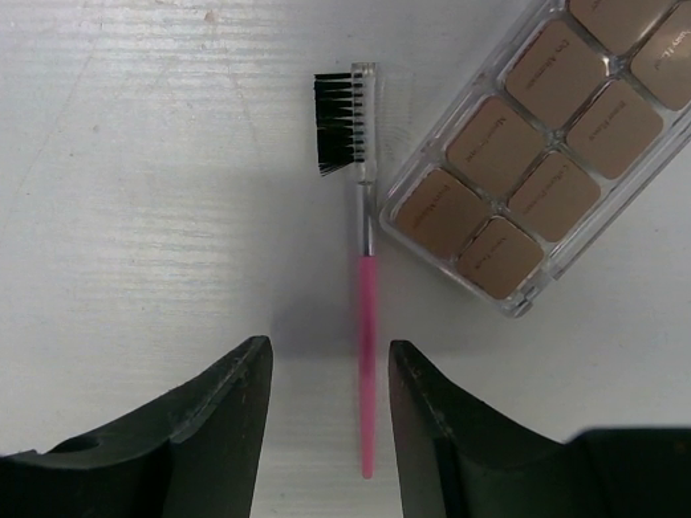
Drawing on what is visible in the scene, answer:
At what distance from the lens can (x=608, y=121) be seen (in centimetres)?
12.7

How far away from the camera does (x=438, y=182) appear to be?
0.430 feet

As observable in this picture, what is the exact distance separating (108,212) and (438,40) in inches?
3.83

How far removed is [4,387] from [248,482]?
0.318ft

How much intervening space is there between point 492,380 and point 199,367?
0.093 m

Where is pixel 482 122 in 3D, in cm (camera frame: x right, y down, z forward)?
(3.3, -3.3, 12.6)

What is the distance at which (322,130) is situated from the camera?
134 mm

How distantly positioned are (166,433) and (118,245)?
0.082 meters

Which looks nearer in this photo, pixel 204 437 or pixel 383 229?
pixel 204 437

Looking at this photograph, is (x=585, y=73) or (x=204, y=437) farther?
(x=585, y=73)

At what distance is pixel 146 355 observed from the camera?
0.158 meters

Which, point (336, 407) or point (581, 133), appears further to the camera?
point (336, 407)

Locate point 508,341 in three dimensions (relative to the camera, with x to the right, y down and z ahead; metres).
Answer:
(0.051, 0.026, 0.160)

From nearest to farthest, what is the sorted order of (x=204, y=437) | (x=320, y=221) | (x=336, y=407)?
1. (x=204, y=437)
2. (x=320, y=221)
3. (x=336, y=407)

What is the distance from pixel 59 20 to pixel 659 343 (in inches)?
7.51

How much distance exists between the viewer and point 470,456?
0.208 feet

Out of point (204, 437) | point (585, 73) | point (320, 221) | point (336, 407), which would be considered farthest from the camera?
point (336, 407)

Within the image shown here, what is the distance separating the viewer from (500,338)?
0.159 m

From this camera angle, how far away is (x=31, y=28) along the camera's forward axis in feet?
0.412

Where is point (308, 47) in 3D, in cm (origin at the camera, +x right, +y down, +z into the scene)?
(-0.9, -5.1, 12.8)

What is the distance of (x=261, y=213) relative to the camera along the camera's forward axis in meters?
0.143

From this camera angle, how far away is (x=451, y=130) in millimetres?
129

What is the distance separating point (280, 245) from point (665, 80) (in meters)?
0.104
